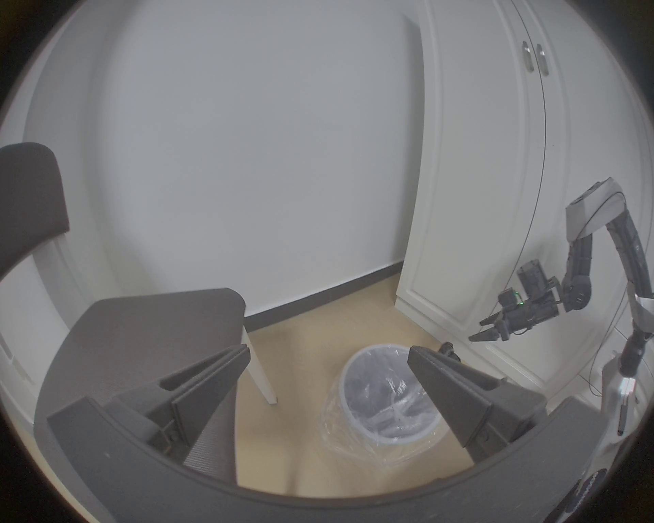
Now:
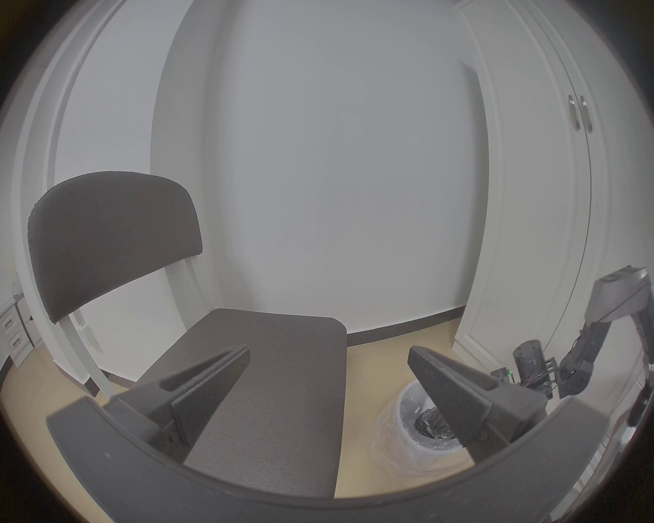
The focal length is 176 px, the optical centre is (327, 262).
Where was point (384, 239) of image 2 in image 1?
[303, 187]
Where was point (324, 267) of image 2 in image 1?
[231, 227]
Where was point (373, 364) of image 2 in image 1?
[311, 336]
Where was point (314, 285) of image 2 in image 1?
[222, 253]
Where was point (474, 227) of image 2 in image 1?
[408, 178]
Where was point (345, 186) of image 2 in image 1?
[250, 122]
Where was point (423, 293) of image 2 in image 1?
[357, 250]
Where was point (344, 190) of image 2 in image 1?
[248, 128]
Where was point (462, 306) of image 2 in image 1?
[400, 261]
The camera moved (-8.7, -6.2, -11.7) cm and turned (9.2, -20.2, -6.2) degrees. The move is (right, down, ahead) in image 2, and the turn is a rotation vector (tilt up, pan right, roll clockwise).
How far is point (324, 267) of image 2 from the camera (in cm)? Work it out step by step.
In image 1: (231, 227)
Lens distortion: too large to triangulate
Estimated depth ≈ 70.9 cm
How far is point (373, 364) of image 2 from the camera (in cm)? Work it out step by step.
In image 1: (311, 336)
Lens distortion: too large to triangulate
Estimated depth ≈ 74.6 cm
